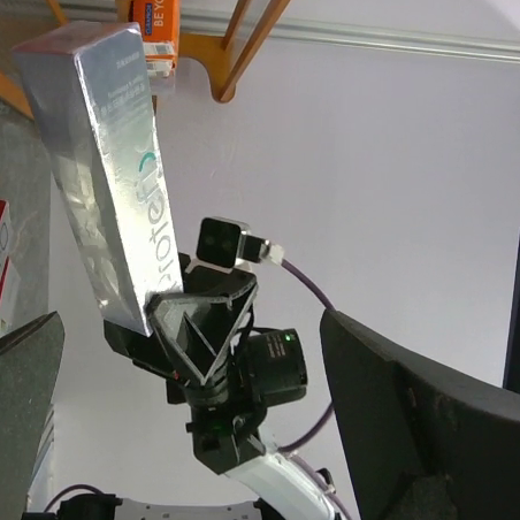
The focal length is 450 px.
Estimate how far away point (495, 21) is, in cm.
80.8
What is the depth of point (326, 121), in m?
0.844
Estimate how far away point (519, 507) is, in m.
0.060
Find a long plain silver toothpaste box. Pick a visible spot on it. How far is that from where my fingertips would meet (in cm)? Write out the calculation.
Where the fingertips would meet: pixel (190, 321), depth: about 14.9 cm
Long plain silver toothpaste box: pixel (85, 73), depth: about 18.1 cm
Ahead = object depth - fingertip depth = 18.1 - 14.9 = 3.2 cm
Right of the fingertips: about -4.2 cm
Down from the fingertips: about -9.6 cm
Straight-line distance = sqrt(ahead^2 + right^2 + down^2) = sqrt(3.2^2 + (-4.2)^2 + (-9.6)^2) = 11.0 cm
